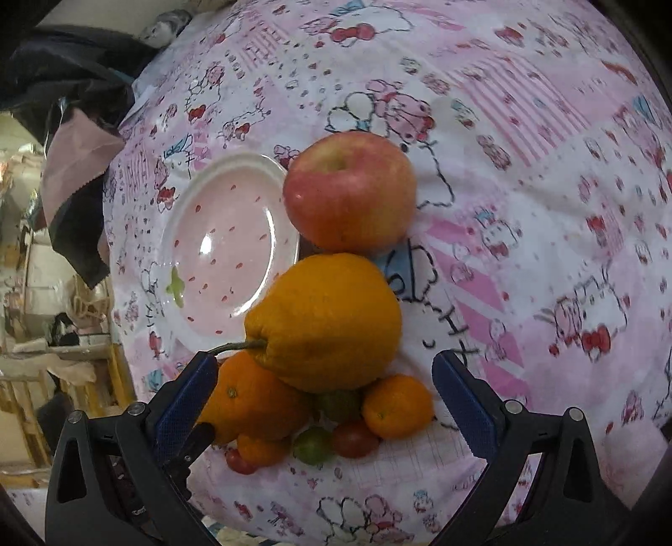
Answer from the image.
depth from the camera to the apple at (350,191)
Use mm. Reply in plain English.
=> The apple at (350,191) has a depth from the camera of 125 millimetres.
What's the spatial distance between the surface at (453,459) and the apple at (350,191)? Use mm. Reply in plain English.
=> The vector from the surface at (453,459) to the apple at (350,191) has a length of 188 millimetres.
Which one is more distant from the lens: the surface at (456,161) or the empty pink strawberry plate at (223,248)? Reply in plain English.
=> Depth comparison of the surface at (456,161) and the empty pink strawberry plate at (223,248): the farther is the empty pink strawberry plate at (223,248).
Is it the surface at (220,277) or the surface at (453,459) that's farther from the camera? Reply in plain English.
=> Out of the surface at (220,277) and the surface at (453,459), the one further from the camera is the surface at (220,277).
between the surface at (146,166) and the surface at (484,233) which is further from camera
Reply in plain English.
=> As for the surface at (146,166) and the surface at (484,233), the farther away is the surface at (146,166).
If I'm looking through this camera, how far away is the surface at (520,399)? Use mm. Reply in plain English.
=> Seen from the camera, the surface at (520,399) lies at a depth of 119 millimetres.
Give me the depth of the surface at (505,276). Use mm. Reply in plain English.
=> The surface at (505,276) lies at roughly 132 millimetres from the camera.
